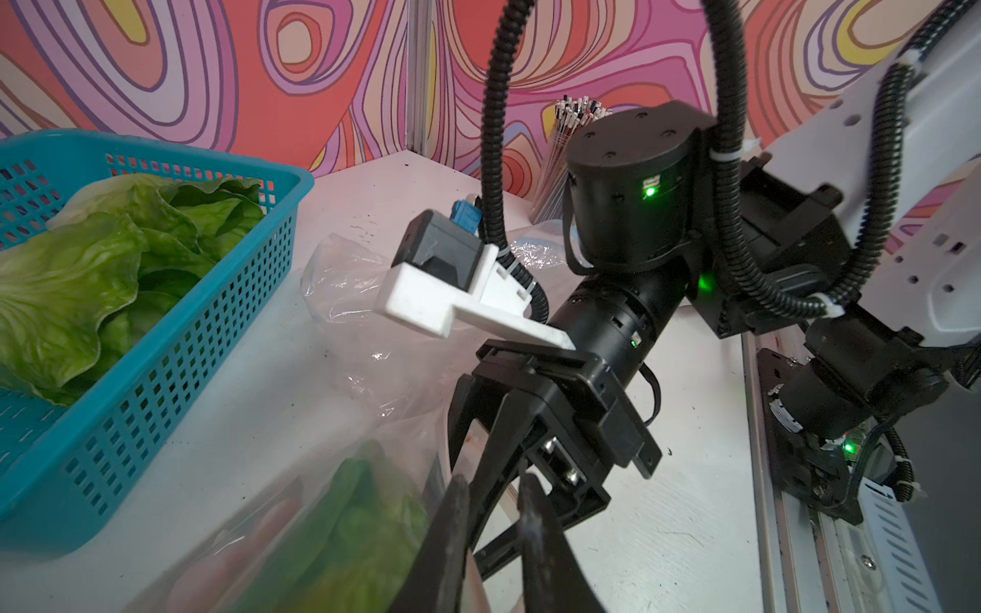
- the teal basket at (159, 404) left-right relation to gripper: Left
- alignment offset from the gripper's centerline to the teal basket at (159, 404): Left 223 mm, then down 73 mm
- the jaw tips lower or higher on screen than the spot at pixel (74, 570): Higher
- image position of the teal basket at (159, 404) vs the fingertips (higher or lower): Higher
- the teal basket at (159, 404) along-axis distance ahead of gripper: 113 mm
